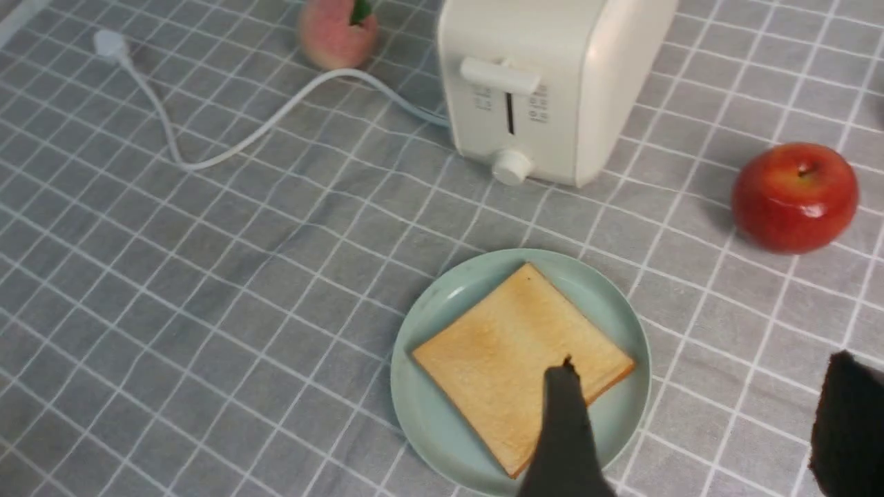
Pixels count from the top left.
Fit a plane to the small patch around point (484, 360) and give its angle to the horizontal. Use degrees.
about 7 degrees
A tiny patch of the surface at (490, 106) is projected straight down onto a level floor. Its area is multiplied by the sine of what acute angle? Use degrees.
about 2 degrees
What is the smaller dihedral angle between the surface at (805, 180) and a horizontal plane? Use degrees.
about 7 degrees
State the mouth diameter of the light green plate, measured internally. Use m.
about 0.174 m
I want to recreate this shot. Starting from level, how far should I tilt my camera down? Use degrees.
about 58 degrees
